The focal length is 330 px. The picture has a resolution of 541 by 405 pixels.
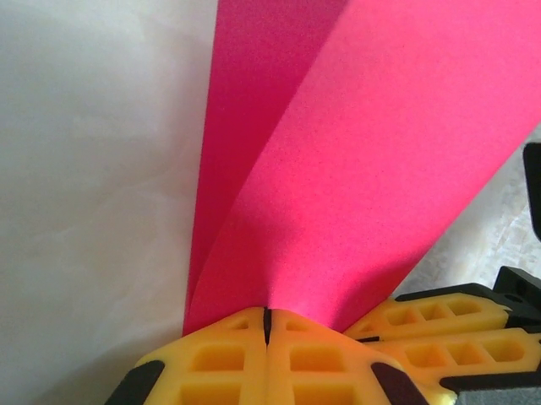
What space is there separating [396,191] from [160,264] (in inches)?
2.77

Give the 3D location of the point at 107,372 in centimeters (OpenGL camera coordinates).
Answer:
(-3.3, -3.5, -7.0)

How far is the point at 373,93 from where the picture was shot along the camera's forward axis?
3.05 inches

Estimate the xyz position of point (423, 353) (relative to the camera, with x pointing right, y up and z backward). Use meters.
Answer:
(0.053, -0.050, -0.110)

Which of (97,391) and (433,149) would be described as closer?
(97,391)

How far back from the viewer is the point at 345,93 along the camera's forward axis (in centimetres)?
7.4

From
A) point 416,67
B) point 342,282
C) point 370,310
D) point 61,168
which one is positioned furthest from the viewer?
point 370,310

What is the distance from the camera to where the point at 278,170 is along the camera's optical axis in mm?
75

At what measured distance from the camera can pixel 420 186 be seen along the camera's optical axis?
10.4 cm

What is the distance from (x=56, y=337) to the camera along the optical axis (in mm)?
61

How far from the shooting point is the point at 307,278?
0.098 metres

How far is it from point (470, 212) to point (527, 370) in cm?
10.7

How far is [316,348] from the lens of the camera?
0.071 metres

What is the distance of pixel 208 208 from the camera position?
73 mm

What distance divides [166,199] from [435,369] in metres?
0.092

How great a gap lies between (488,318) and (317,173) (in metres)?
0.087

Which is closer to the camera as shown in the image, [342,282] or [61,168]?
[61,168]

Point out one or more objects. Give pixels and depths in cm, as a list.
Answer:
- paper (339, 170): 8.4 cm
